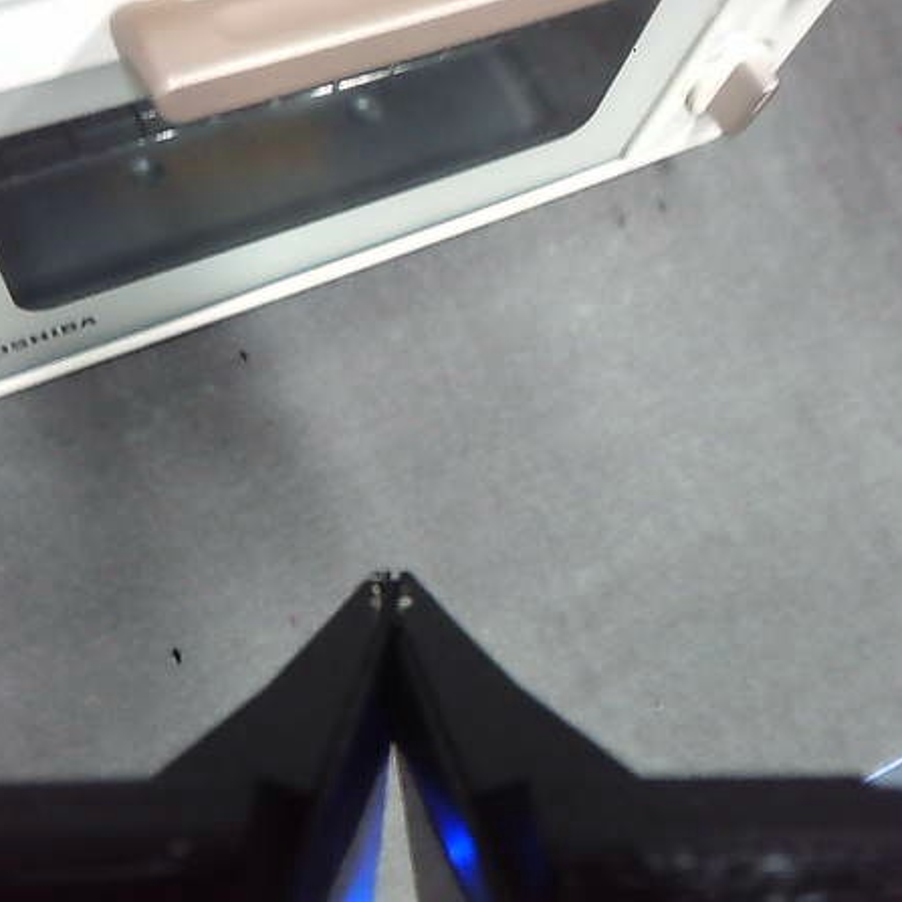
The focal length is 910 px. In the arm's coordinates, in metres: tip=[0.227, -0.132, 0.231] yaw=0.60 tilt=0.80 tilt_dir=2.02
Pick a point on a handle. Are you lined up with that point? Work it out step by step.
Handle: pixel (235, 49)
Going straight down, the gripper lands at: (299, 766)
Gap right in the image: about -0.030 m
Gap up in the image: about 0.126 m
Image right, in the arm's axes = (cos(yaw), sin(yaw)) = (cos(0.60), sin(0.60)) = (0.825, 0.565)
Image up, in the arm's axes = (-sin(yaw), cos(yaw)) = (-0.565, 0.825)
Move = gap right * image right + gap up * image up = -0.030 * (0.825, 0.565) + 0.126 * (-0.565, 0.825) = (-0.096, 0.087) m
Goal = tip + move = (0.227, -0.132) + (-0.096, 0.087) = (0.131, -0.045) m
Distance to move = sqrt((-0.096)^2 + 0.087^2) = 0.130 m
Lined up (within 0.02 m)? 0.130 >= 0.02, so no
